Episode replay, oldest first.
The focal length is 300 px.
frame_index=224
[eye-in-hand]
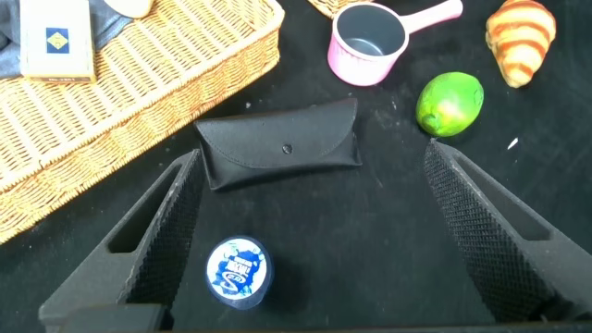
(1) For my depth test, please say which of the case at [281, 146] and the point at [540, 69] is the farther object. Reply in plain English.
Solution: The point at [540, 69], it's more distant.
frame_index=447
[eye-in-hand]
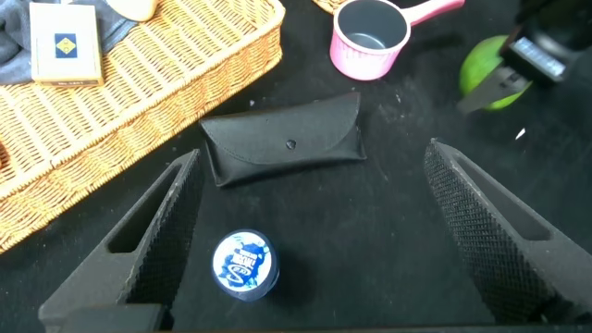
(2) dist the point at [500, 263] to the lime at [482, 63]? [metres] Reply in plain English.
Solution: About 0.284 meters, straight-line.
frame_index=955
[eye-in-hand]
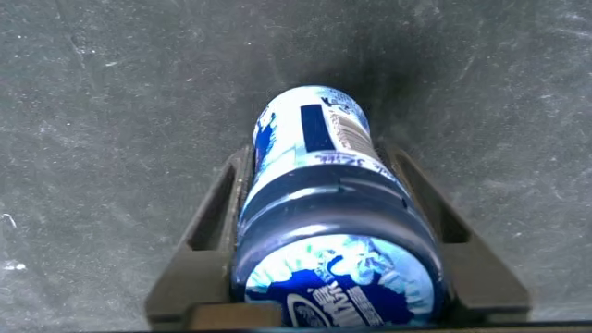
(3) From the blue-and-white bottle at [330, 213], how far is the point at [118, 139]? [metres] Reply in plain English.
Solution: Straight line: 0.107 meters.
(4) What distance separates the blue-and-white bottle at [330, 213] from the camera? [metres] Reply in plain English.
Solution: Approximately 0.055 meters.
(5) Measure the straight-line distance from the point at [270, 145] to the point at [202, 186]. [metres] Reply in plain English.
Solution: Looks like 0.064 meters.
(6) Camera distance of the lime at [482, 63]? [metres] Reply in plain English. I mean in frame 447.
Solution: Somewhere near 0.294 meters.
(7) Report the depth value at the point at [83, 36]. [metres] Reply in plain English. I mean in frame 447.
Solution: It's about 0.338 meters away.
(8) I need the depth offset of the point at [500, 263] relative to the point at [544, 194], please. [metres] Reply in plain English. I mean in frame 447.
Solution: About -0.243 meters.
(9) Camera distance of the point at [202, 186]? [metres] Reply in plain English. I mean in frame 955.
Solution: I'd say 0.140 meters.
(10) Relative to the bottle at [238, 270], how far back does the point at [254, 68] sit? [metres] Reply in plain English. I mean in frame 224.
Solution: Something like 0.141 meters.
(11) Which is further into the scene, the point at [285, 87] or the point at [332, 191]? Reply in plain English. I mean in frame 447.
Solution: The point at [285, 87] is further away.
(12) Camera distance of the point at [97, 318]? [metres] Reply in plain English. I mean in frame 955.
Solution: 0.188 meters from the camera.
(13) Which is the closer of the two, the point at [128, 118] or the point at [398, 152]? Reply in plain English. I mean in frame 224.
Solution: The point at [128, 118] is the nearer one.
